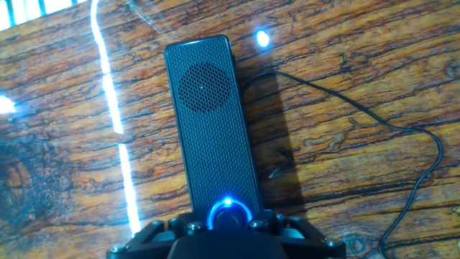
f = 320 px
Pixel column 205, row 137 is 6.1 cm above the table.
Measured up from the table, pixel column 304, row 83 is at 0.0 cm.
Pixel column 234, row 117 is 6.1 cm above the table.
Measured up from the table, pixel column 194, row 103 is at 6.1 cm.
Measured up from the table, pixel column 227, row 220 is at 7.0 cm.
